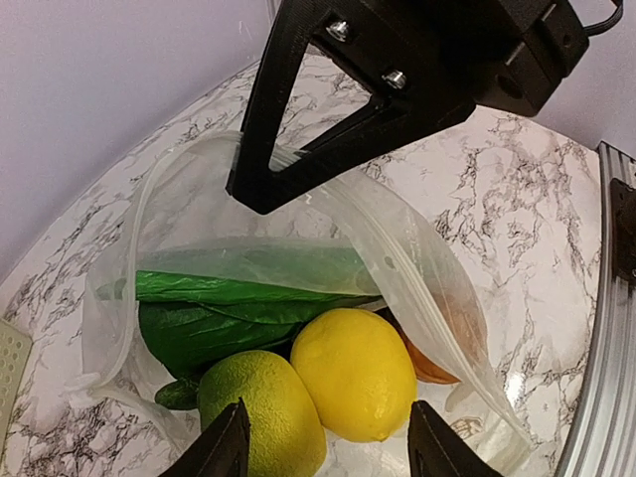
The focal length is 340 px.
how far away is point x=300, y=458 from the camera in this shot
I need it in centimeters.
The camera is 12.7 cm from point x=300, y=458.

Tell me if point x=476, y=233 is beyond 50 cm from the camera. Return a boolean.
False

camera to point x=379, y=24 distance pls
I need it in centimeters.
I'd estimate 7.3 cm.

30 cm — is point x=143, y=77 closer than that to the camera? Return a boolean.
False

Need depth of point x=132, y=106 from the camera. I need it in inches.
It's 18.9 in away.

